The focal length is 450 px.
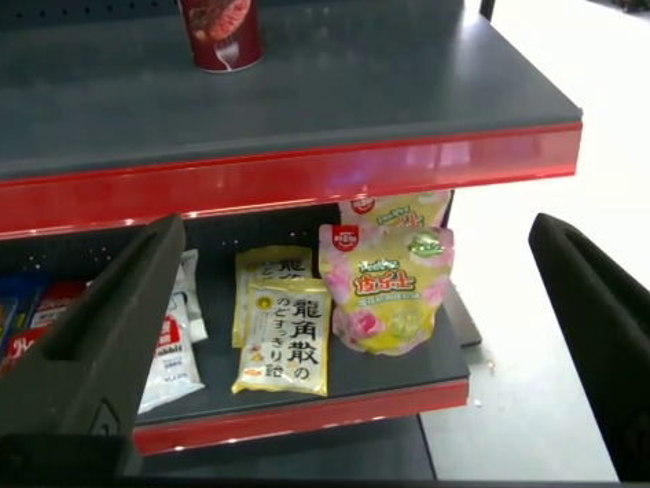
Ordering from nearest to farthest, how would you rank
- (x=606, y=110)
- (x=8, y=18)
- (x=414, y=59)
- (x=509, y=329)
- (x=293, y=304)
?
(x=414, y=59) < (x=8, y=18) < (x=293, y=304) < (x=509, y=329) < (x=606, y=110)

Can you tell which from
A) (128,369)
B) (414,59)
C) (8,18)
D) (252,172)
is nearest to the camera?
(128,369)

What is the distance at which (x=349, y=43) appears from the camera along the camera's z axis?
0.449m

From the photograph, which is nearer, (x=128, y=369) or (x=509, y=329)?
(x=128, y=369)

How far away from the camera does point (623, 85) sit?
2.074 m

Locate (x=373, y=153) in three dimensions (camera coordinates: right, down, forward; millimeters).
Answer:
(35, -65, 325)

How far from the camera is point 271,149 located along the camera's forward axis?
1.051 feet

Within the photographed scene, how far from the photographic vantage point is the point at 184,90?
0.390 m

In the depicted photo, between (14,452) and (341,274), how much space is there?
549 millimetres

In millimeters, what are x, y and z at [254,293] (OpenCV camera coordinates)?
(-111, 81, 728)

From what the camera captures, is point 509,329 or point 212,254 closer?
point 212,254

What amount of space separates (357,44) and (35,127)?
0.970 ft

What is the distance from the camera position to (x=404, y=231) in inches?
23.12

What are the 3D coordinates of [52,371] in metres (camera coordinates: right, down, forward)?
(-0.047, 0.022, 0.077)

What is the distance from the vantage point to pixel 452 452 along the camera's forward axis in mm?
1082

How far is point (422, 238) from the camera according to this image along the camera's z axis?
0.582m

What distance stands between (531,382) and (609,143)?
1.174 metres

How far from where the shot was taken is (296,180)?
0.325 meters

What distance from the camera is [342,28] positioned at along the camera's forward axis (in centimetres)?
47.6

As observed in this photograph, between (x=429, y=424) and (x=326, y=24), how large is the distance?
977mm

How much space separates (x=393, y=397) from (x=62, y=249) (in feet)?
1.962

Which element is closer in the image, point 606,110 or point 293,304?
point 293,304

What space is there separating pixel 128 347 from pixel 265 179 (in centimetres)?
23.8
